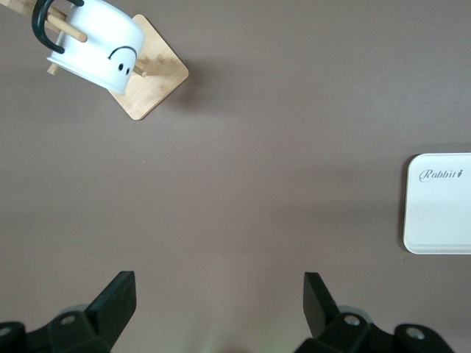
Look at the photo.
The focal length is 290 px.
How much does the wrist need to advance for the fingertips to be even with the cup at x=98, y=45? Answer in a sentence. The forward offset of the cup at x=98, y=45 from the gripper's fingertips along the tool axis is 174 mm.
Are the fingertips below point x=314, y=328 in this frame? No.
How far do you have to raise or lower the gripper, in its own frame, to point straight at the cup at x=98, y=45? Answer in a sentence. In the end effector frame, the vertical misalignment between the approach axis and the cup at x=98, y=45 is 199 mm up.
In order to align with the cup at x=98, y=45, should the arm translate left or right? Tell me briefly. The cup at x=98, y=45 is positioned to the gripper's left.
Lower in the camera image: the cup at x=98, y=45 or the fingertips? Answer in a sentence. The fingertips are lower in the camera image.
